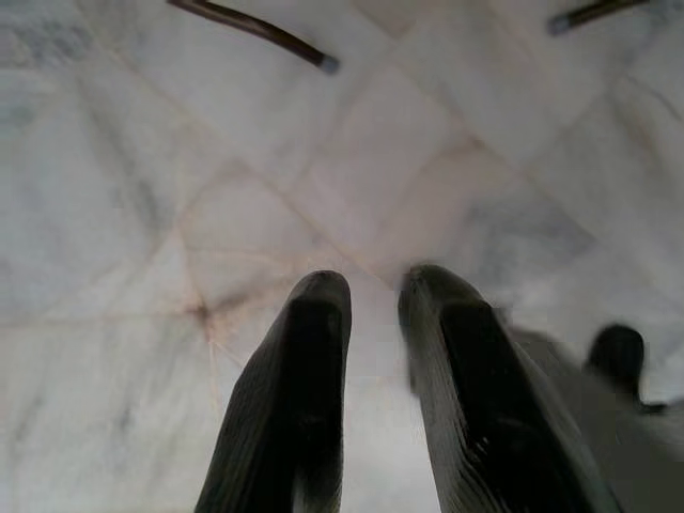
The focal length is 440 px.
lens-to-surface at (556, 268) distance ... 25 inches
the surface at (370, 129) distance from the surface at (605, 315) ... 17 inches
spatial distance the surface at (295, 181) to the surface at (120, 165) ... 12 inches
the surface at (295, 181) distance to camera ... 26 inches
